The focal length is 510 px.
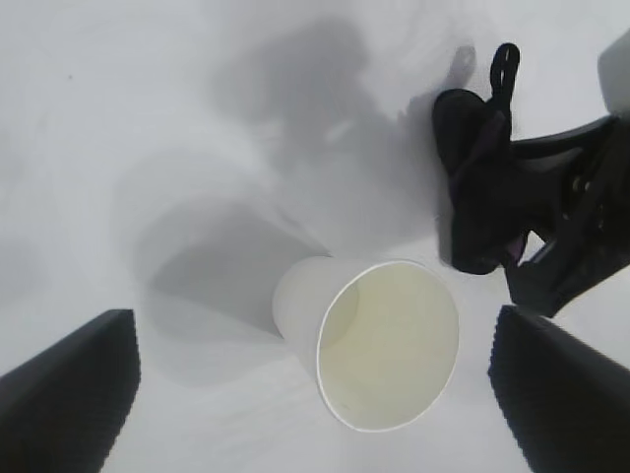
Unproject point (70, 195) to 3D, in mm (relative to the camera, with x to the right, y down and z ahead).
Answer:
(-107, -12, 218)

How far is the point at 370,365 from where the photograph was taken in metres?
0.251

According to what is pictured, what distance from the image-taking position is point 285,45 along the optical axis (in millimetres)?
254

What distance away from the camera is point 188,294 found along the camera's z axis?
0.243 m

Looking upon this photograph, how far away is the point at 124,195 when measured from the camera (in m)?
0.227

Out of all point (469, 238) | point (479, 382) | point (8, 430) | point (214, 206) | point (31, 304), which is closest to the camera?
point (8, 430)

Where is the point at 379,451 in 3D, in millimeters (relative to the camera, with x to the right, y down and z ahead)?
(34, 132, 296)

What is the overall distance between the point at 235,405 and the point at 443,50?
225mm

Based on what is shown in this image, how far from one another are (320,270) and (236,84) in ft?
0.321

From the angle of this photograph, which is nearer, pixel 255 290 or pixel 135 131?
pixel 135 131

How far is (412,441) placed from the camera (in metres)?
0.306

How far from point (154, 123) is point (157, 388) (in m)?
0.123

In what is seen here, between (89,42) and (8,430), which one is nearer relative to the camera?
(8,430)

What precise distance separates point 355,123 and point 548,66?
14.6cm

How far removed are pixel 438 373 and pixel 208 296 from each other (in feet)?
0.371

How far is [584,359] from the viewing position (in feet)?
0.308

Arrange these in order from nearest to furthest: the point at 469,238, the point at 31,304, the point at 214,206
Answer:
the point at 31,304
the point at 214,206
the point at 469,238

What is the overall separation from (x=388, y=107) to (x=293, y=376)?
154 millimetres

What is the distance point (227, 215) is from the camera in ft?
0.814

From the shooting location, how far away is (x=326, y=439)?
280mm

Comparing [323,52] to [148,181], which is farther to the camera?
[323,52]

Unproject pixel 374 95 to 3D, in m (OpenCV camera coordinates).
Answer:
(0.029, -0.070, 0.278)

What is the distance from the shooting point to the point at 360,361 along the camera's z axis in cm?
25.7
